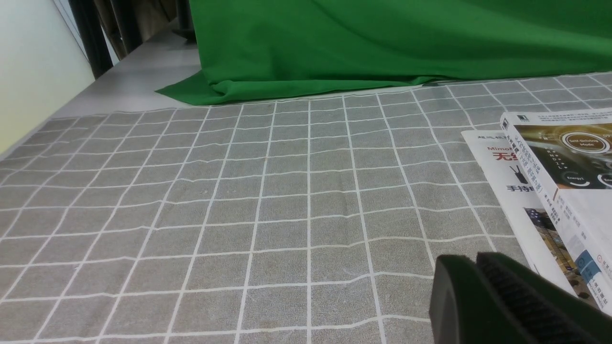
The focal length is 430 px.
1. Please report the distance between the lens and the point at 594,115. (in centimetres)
about 41.0 cm
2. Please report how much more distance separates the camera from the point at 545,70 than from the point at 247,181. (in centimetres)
about 16.0 cm
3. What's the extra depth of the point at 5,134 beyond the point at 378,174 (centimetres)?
about 58.6 cm
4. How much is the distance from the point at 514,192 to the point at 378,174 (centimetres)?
about 12.4 cm
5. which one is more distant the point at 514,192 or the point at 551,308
the point at 514,192
